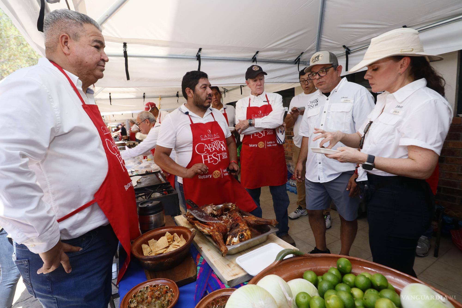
How much distance lies between the straw wide-brim hat at x=394, y=47 and the white styrofoam plate at x=259, y=258, point to point? A rough figure will do.
The segment joining the straw wide-brim hat at x=394, y=47 and the white styrofoam plate at x=259, y=258 has a length of 1.13 m.

How much length does the clay bowl of tortilla chips at x=163, y=247 have? A rough figure will do.
The true length of the clay bowl of tortilla chips at x=163, y=247, not its pixel size, is 0.28 m.

what is distance of the roasted goat carcass to the camera
A rough figure will do.
The z-distance from the camera to the roasted goat carcass is 1.19 m.

